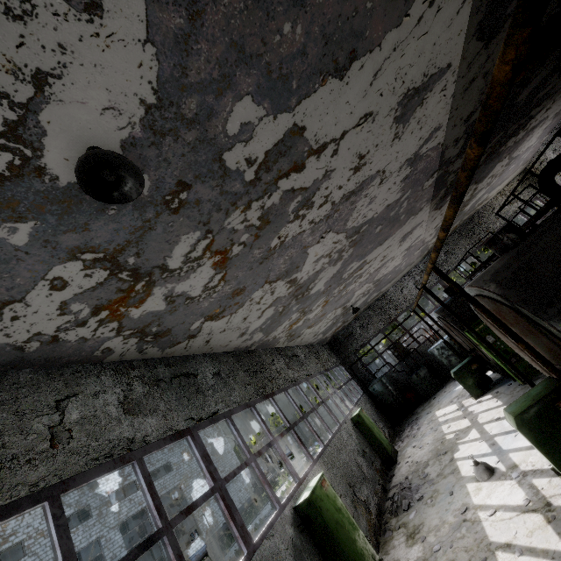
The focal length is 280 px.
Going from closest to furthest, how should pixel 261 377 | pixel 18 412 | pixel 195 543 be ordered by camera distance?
pixel 18 412 < pixel 261 377 < pixel 195 543

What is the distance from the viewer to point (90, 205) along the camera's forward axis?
3182 mm

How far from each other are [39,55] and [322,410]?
57.7 m

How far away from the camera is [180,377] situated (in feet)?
22.5

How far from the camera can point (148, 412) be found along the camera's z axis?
548 centimetres

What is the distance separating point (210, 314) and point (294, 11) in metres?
5.62

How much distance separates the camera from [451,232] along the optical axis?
19.8 metres

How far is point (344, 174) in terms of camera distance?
5.91 meters

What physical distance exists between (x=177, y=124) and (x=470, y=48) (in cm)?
596

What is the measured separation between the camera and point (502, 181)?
57.3 ft

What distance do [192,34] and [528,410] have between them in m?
8.09

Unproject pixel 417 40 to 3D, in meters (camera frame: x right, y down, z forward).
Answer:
(2.15, -3.76, 4.40)

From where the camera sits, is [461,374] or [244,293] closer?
[244,293]

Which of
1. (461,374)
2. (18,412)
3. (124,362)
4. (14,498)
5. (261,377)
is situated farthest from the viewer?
(461,374)

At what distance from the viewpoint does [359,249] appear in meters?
10.1

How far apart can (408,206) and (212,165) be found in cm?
824

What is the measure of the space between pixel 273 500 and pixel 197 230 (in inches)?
243

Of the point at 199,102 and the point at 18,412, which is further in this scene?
the point at 18,412

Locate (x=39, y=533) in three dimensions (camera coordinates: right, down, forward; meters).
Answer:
(-17.33, 18.14, 20.12)

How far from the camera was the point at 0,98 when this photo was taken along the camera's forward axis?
2172 millimetres

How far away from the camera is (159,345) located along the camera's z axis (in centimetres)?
643

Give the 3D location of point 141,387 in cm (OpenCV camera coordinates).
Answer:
(-287, 220, 579)

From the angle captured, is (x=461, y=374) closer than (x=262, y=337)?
No
